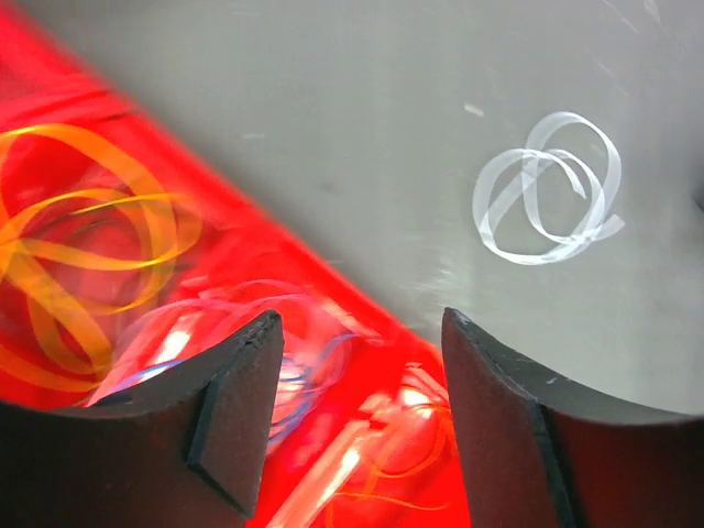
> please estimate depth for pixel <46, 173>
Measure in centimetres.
24.3
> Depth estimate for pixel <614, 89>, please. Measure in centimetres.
35.3
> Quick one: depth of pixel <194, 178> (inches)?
10.3
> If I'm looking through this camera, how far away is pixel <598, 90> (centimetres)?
35.0
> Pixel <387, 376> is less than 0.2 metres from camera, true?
no
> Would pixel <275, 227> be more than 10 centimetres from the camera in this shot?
yes
